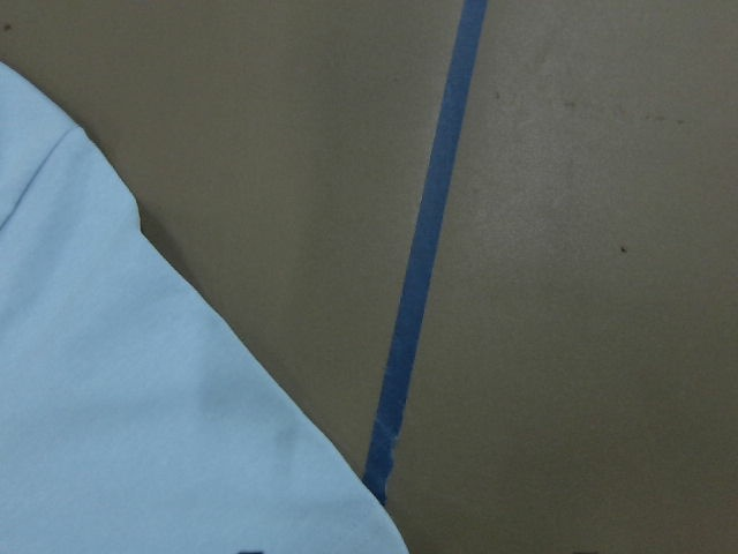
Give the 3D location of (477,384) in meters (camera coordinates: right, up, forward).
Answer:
(0.041, -0.042, 0.203)

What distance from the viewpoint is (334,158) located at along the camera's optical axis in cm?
22.9

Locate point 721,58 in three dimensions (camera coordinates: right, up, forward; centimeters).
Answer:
(15.0, 9.3, 22.7)

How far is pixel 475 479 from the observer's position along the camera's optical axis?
196 mm

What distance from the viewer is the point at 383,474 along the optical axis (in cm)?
19.9

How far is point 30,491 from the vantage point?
0.205m

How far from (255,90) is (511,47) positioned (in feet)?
0.378

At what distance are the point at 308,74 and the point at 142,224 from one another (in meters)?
0.098

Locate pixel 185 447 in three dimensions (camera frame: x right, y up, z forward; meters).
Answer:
(-0.071, -0.066, 0.205)

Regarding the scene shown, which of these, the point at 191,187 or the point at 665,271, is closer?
the point at 665,271

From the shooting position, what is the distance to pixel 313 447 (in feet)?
0.663

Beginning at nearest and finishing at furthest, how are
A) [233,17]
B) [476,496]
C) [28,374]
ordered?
[476,496] < [28,374] < [233,17]

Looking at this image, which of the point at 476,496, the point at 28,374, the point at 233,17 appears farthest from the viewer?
the point at 233,17

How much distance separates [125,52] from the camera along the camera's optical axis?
9.77 inches

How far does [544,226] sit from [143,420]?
0.580 feet

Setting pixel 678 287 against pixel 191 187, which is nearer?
pixel 678 287

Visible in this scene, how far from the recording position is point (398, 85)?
235 mm

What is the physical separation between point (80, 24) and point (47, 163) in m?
0.073

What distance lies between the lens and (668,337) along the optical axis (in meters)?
0.203

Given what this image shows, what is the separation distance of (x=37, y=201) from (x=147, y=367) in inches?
3.54

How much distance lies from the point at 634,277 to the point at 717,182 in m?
0.054

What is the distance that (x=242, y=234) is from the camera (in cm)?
22.4
